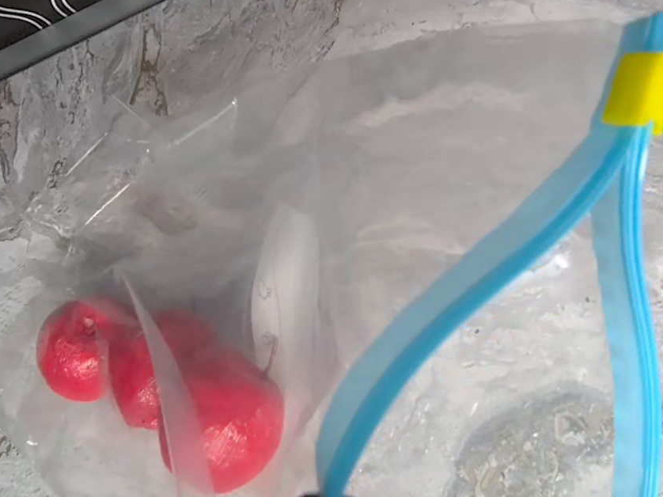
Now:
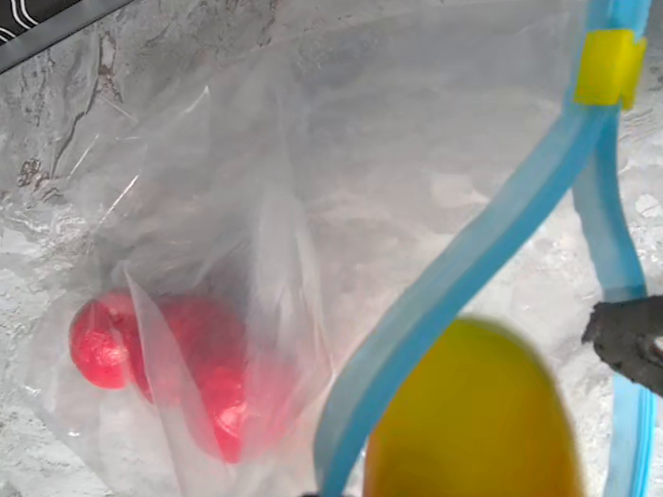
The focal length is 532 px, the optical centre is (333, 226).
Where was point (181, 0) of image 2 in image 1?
out of view
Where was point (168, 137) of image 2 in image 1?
[215, 144]
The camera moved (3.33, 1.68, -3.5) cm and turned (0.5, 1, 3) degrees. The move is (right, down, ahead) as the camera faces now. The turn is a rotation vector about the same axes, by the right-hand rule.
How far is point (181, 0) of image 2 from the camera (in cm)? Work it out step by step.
In image 1: out of view, so can't triangulate
Estimated depth ≈ 39.8 cm
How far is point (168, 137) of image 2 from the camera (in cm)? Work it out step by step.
In image 1: (215, 144)
Lens distortion: small
Without the rotation = (215, 144) rotated by (-0.5, -1, -3) degrees = (201, 155)
Parallax in x = 201 - 168 = 33 px
Pixels from centre = 201 - 333 = -132 px
Depth = (focal length × move right - pixels from centre × move ahead) / parallax = (532 × 3.33 - (-132) × (-3.5)) / 33 = (1771.56 - 462) / 33 = 1309.56 / 33 = 39.7 cm
